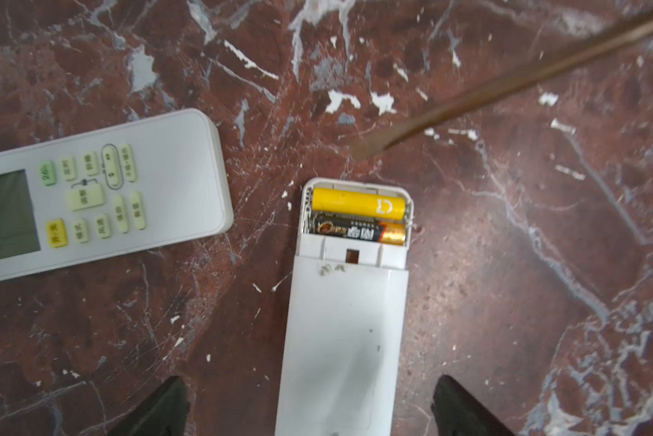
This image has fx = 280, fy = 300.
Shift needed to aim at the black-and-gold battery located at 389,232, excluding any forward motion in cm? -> 3.7 cm to the right and 3.0 cm up
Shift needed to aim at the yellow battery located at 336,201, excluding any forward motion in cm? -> 1.3 cm to the right and 4.2 cm up
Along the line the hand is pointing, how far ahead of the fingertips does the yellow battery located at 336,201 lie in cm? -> roughly 6.0 cm
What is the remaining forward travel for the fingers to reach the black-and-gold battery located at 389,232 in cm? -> roughly 5.3 cm
